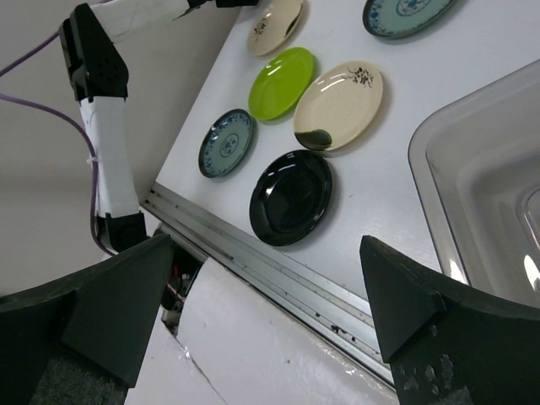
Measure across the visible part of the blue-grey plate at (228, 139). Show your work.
Physical size ~ 15.0 cm
Opposite edges: (207, 176), (245, 110)
Size in the image = sqrt((245 - 207)**2 + (176 - 110)**2) = 76 px
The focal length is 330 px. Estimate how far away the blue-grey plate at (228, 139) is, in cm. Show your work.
Depth = focal length * physical size / size in the image = 330 * 15.0 / 76 = 65.1 cm
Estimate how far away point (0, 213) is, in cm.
68.1
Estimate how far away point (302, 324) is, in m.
0.414
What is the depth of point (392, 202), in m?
0.392
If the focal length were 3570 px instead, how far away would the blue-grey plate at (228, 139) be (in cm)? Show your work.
Depth = focal length * physical size / size in the image = 3570 * 15.0 / 76 = 704.6 cm
